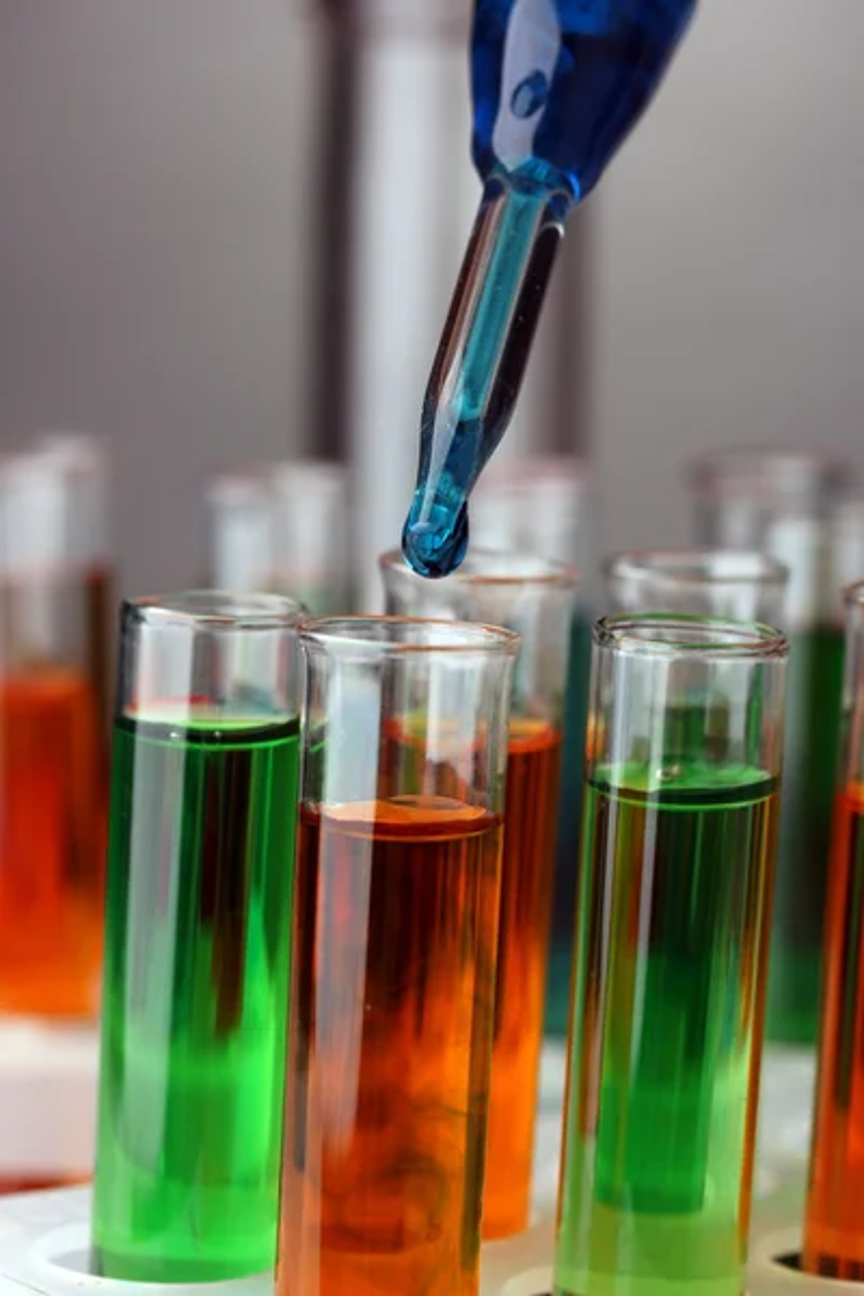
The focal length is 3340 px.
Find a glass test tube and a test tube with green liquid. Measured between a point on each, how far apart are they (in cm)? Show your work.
Glass test tube: at (523, 832), depth ~ 30.2 cm
Test tube with green liquid: at (197, 936), depth ~ 28.9 cm
Gap across the image ~ 3.0 cm
Depth gap = 30.2 - 28.9 = 1.3 cm
Distance = sqrt(gap across the image**2 + depth gap**2) = sqrt(3.0**2 + 1.3**2) = 3.3 cm
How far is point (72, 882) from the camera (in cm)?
38.4
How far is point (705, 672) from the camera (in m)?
0.277
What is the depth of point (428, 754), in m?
0.274
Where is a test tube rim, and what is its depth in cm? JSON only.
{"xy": [392, 646], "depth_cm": 27.1}
